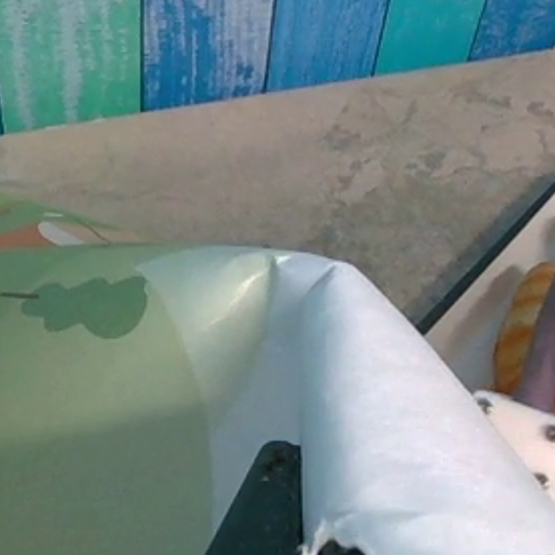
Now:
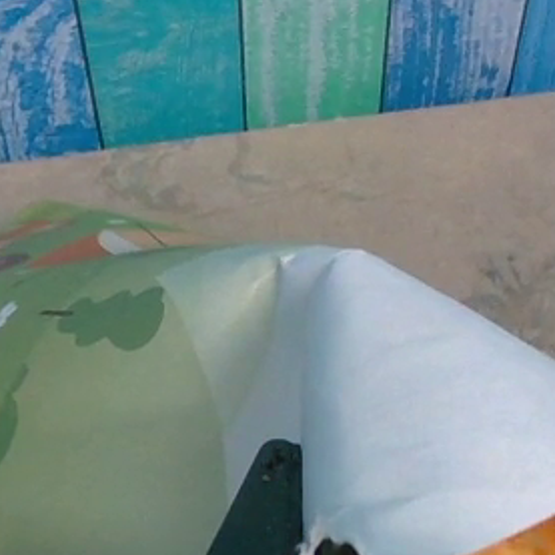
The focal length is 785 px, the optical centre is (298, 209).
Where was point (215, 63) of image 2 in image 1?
out of view
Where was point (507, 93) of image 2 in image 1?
[264, 89]
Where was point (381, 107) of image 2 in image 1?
[142, 106]
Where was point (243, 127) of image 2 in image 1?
out of view
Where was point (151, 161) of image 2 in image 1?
out of view
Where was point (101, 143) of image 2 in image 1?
out of view
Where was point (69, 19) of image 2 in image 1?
out of view
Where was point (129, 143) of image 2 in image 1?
out of view
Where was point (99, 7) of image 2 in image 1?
out of view
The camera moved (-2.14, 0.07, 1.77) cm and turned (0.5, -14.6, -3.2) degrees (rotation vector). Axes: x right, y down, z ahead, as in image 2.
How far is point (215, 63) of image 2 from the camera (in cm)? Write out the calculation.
Match in image 1: out of view, so can't triangulate
Depth by eye ~ 49.2 cm
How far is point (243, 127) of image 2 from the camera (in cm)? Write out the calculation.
Match in image 1: out of view, so can't triangulate
Depth by eye ~ 52.6 cm
